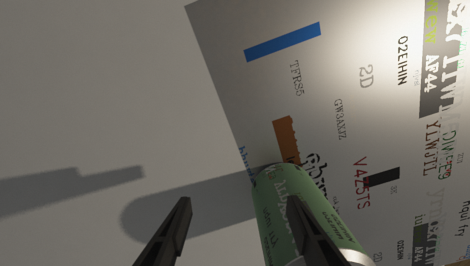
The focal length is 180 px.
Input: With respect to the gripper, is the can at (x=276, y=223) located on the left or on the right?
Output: right
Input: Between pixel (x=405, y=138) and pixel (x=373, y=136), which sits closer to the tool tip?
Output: pixel (x=373, y=136)
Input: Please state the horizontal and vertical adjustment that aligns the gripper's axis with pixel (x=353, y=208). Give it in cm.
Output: right by 15.8, down by 9.9
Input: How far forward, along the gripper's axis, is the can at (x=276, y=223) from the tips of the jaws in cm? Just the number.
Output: 1.7
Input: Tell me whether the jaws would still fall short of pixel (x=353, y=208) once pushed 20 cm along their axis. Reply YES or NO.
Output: NO.
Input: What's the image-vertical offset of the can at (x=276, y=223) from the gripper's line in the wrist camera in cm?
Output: down by 3.5
